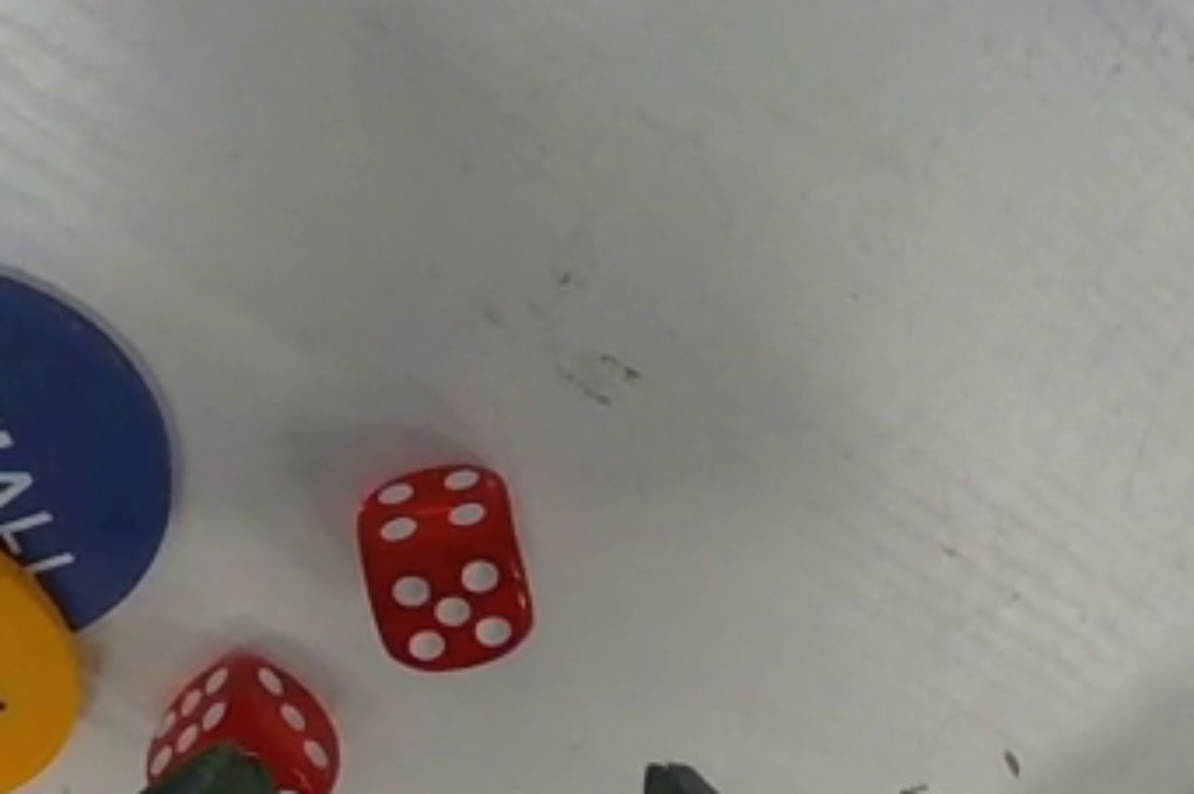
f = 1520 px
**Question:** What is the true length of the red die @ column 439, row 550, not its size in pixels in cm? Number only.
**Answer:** 2.4

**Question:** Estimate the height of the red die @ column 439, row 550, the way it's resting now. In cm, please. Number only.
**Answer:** 1.6

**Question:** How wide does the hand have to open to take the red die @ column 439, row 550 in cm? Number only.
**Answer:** 1.7

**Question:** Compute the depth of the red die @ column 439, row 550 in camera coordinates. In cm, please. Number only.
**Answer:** 16.7

